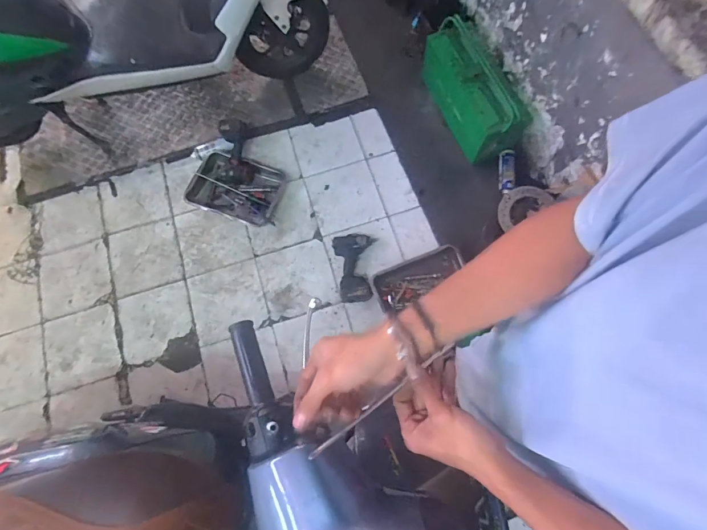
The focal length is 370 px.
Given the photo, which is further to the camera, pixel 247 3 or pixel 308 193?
pixel 308 193

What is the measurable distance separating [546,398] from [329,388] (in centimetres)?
22.4

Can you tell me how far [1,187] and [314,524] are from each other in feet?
7.201

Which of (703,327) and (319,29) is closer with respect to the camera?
(703,327)

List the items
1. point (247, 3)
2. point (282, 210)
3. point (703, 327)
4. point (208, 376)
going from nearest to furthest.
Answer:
point (703, 327) → point (247, 3) → point (208, 376) → point (282, 210)

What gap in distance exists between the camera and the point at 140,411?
1065mm

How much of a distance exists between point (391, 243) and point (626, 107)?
0.905 m

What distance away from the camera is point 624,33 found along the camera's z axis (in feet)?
3.606

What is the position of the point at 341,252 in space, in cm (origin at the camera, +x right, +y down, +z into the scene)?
(-5.1, -5.1, 157.1)

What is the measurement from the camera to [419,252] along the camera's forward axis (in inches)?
61.39

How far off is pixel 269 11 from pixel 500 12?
0.972m

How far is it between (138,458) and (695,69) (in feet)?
5.209

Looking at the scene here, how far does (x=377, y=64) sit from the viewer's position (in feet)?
6.100

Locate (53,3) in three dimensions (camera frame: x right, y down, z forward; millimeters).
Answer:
(-1059, -925, 1321)

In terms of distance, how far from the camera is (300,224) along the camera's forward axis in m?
1.645

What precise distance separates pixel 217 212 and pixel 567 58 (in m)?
1.475

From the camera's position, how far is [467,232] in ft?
5.292

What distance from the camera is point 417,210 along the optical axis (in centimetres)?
166.0

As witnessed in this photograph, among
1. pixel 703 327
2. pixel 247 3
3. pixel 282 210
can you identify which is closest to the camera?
pixel 703 327

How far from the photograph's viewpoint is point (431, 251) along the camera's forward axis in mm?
1546

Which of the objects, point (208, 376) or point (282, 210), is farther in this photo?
point (282, 210)

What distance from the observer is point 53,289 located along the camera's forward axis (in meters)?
1.597

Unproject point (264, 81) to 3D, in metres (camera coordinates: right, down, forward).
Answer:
(-0.433, -0.892, 1.815)
